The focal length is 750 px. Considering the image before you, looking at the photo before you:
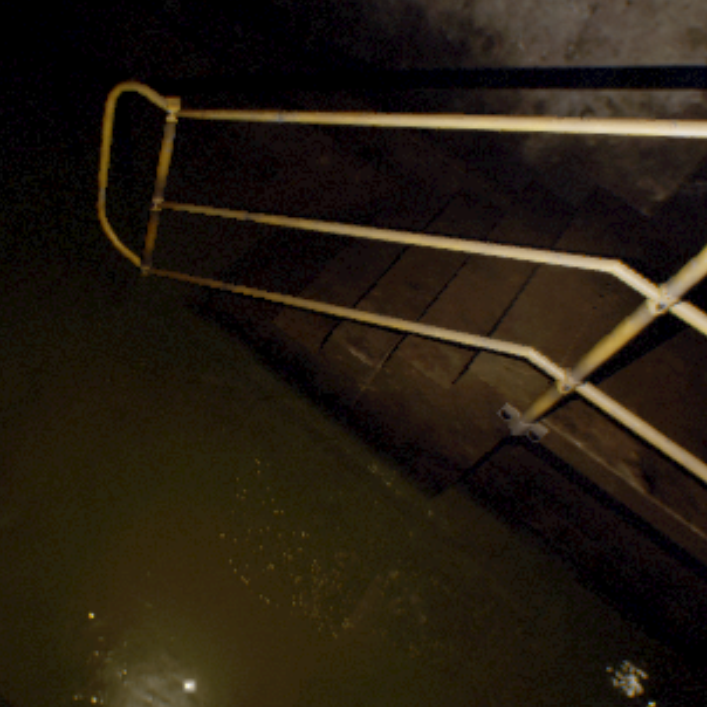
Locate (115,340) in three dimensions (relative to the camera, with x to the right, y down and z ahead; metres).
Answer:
(-1.16, -0.06, 3.50)

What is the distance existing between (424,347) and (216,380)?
110 cm

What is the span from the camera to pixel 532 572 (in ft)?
11.4

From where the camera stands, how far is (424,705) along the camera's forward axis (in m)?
3.12

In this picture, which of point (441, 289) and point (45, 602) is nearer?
point (45, 602)

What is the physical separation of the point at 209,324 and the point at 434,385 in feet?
3.85

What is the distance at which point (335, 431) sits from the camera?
351 cm

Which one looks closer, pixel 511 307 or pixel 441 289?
pixel 511 307

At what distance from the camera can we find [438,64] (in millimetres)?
3687

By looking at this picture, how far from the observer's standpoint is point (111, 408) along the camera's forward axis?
3.30m

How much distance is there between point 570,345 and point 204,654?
1866mm

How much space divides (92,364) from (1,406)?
46 cm

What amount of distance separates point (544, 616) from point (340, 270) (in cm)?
178

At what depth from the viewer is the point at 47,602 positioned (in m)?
2.79

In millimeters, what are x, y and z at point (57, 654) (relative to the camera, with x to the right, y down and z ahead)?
(-1121, 1132, 2716)

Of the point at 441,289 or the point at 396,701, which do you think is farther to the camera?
the point at 441,289

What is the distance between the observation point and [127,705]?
2.72 m

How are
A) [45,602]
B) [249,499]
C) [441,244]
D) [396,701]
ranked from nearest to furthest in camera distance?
[441,244], [45,602], [396,701], [249,499]

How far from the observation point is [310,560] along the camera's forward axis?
3.27 metres

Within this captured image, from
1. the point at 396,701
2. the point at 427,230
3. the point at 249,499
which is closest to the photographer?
the point at 396,701

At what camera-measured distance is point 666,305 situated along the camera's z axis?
2.22 metres

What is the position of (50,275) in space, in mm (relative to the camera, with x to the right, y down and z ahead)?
(-1523, -394, 3559)

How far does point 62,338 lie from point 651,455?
253cm
